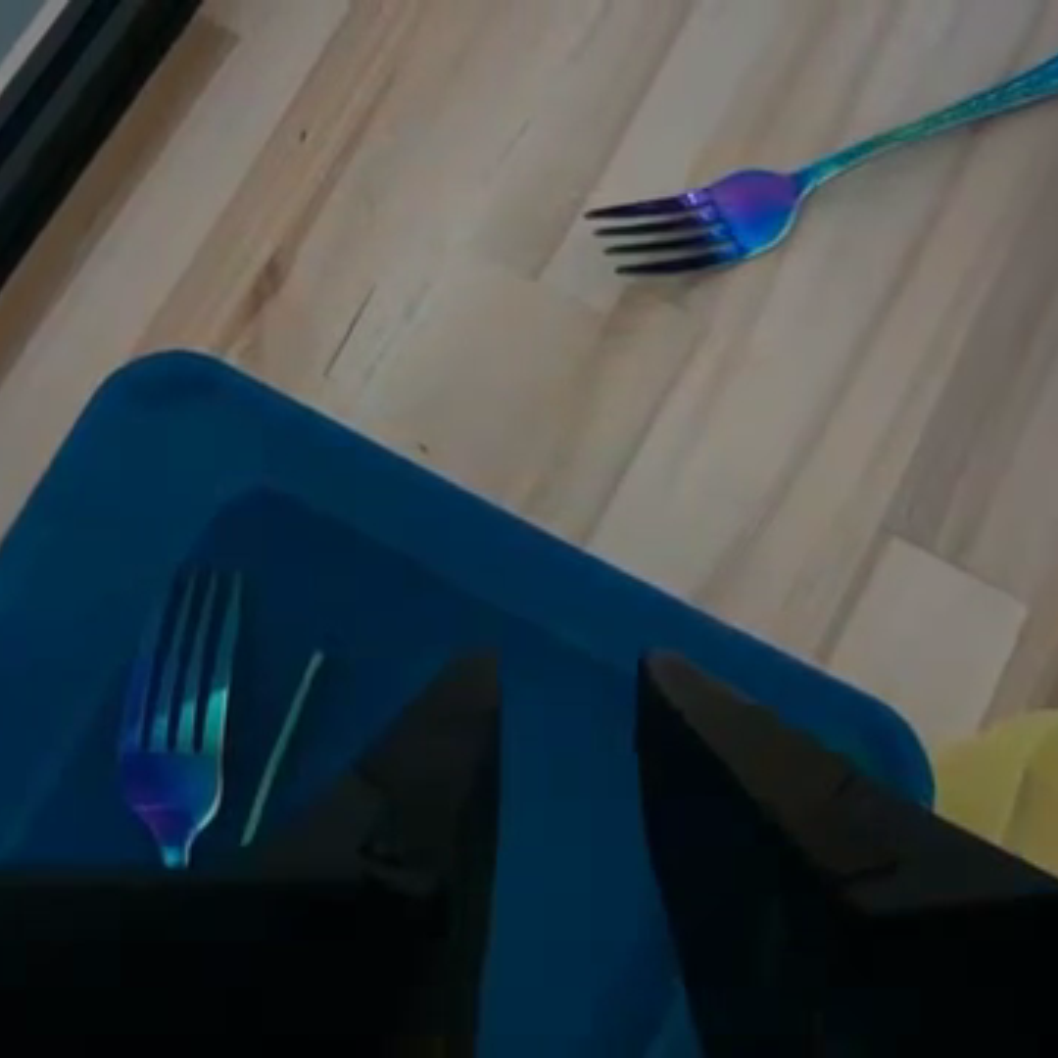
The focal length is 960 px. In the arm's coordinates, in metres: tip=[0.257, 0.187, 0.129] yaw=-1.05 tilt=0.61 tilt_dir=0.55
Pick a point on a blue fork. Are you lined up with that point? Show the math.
Blue fork: pixel (174, 721)
Going straight down, the gripper lands at: (558, 750)
Offset right in the picture: about -0.093 m
Offset up in the picture: about 0.006 m
Picture right, in the arm's axes = (cos(yaw), sin(yaw)) = (cos(-1.05), sin(-1.05)) = (0.498, -0.867)
Picture up, in the arm's axes = (-sin(yaw), cos(yaw)) = (0.867, 0.498)
Move = offset right * picture right + offset up * picture up = -0.093 * (0.498, -0.867) + 0.006 * (0.867, 0.498) = (-0.041, 0.084) m
Target = tip + move = (0.257, 0.187) + (-0.041, 0.084) = (0.216, 0.271) m
Length of the move = sqrt((-0.041)^2 + 0.084^2) = 0.093 m
Lined up (within 0.02 m)? 0.093 >= 0.02, so no
